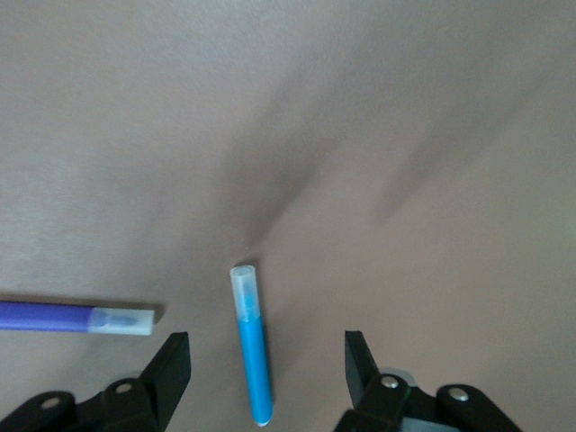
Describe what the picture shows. Two capped pens or markers, one light blue and one purple, lie on a plain greyish surface, with the two black fingers of a gripper at the bottom edge.
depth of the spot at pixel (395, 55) 19.3 cm
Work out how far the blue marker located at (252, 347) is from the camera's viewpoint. 23.2 cm
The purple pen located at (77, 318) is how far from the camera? 20.0 cm
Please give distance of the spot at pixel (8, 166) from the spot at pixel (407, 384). 20.8 cm
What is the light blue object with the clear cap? It looks like a marker or highlighter pen.
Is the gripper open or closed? The gripper is open, with a wide gap between its two black fingers.
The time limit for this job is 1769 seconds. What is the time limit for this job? The time limit is 1769 seconds.
